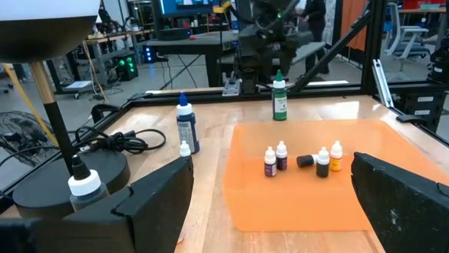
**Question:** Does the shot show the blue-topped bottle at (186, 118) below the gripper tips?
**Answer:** No.

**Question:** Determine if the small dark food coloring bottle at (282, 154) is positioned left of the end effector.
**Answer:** No.

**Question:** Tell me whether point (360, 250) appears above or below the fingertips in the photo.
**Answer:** Below.

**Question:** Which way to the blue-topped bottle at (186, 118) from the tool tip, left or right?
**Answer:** Left.

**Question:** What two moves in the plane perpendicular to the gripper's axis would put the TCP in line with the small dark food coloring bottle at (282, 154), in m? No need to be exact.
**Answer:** Right by 0.05 m / down by 0.14 m.

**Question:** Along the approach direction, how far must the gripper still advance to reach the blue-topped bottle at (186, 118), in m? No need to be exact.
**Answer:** ~0.33 m.

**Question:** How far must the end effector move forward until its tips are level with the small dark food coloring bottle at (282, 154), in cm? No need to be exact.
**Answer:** ~27 cm.

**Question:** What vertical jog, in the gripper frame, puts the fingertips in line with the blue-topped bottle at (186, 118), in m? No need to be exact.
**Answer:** Down by 0.10 m.

